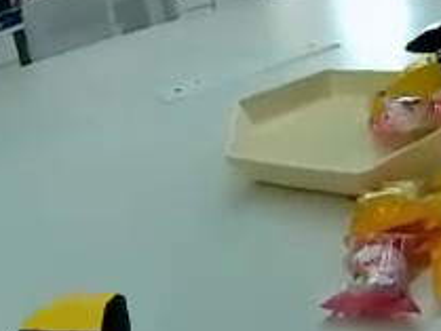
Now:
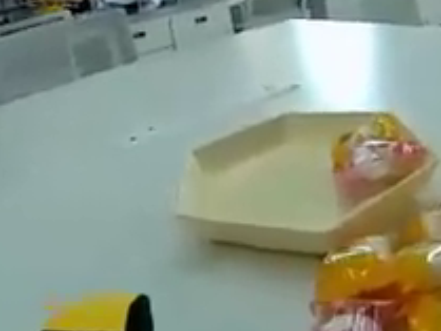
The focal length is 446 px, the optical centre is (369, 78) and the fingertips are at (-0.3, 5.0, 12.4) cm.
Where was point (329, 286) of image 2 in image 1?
[362, 222]
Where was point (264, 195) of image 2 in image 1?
[306, 141]
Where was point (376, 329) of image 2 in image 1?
[401, 260]
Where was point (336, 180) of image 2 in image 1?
[372, 130]
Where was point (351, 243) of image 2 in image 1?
[383, 185]
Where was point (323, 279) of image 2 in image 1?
[357, 215]
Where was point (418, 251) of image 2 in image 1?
out of view
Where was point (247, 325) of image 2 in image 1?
[286, 255]
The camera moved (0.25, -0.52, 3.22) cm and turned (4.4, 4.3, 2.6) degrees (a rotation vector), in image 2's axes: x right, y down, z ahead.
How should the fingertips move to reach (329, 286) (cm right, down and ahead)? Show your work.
Same point in image 1: (362, 222)
Lens distortion: too large to triangulate
Estimated depth ≈ 22.3 cm
Right of the camera ≈ -2.2 cm
Down from the camera ≈ 11.3 cm
Offset = (right, down, depth) - fingertips = (-2.2, 11.3, 22.3) - (-0.3, 5.0, 12.4) = (-1.9, 6.3, 9.9) cm
Between the fingers? no
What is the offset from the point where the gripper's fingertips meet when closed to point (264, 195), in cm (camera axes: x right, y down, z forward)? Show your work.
Same point in image 1: (306, 141)
Lens distortion: too large to triangulate
Estimated depth ≈ 35.4 cm
Right of the camera ≈ -8.7 cm
Down from the camera ≈ 9.7 cm
Offset = (right, down, depth) - fingertips = (-8.7, 9.7, 35.4) - (-0.3, 5.0, 12.4) = (-8.4, 4.7, 23.0) cm
Between the fingers? no
